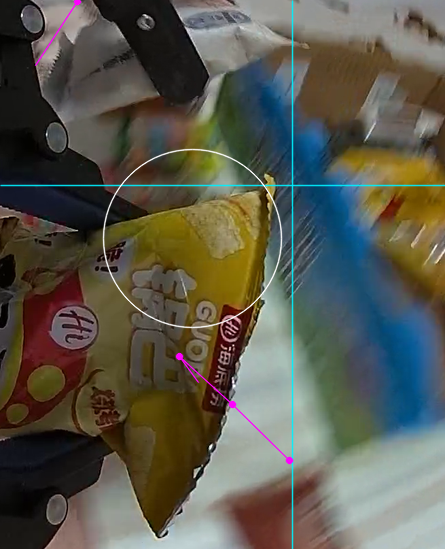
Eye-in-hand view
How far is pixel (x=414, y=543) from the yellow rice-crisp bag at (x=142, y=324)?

About 8.8 inches apart.

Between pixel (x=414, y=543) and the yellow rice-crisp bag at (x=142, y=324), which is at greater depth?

Pixel (x=414, y=543) is the more distant one.

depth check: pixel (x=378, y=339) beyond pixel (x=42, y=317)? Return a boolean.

true

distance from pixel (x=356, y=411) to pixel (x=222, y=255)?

Roughly 6.0 inches.

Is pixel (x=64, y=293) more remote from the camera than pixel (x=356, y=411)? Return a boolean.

false

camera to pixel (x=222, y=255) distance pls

The camera is 3.8 inches from pixel (x=222, y=255).

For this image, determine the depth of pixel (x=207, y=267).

Looks like 3.8 inches.

